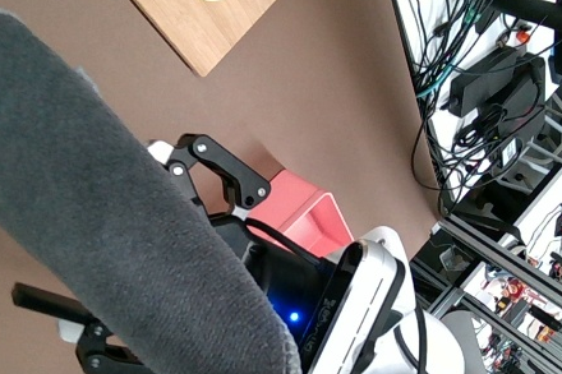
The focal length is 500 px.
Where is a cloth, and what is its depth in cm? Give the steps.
Location: (84, 190)
Edges: (49, 269), (162, 170)
Size in pixels = sqrt((162 - 49)^2 + (269 - 170)^2) = 150 px
Actual size: about 5.2 cm
Depth = focal length * actual size / size in pixels = 500 * 5.2 / 150 = 17.3 cm
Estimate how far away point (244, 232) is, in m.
0.270
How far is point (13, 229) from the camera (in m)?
0.173
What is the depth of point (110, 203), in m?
0.168
